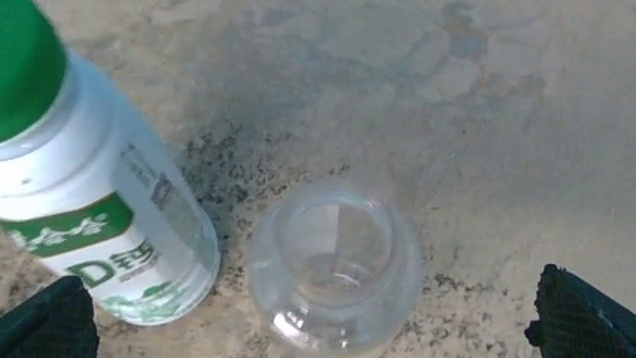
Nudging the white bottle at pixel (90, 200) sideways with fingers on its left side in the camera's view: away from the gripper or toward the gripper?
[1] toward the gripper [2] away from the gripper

[1] toward the gripper

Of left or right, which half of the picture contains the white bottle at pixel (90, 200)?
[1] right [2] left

[2] left

